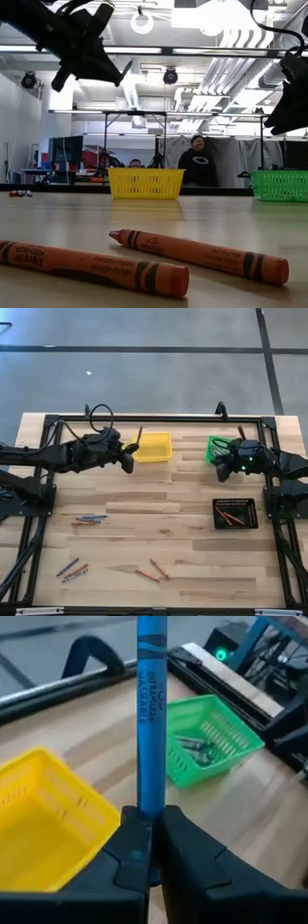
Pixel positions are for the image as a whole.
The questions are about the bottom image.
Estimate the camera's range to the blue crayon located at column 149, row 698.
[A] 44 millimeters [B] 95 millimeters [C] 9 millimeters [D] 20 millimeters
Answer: B
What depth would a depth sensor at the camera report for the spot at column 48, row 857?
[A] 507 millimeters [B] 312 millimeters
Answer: B
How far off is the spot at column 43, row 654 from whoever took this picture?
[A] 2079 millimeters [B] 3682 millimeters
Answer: A
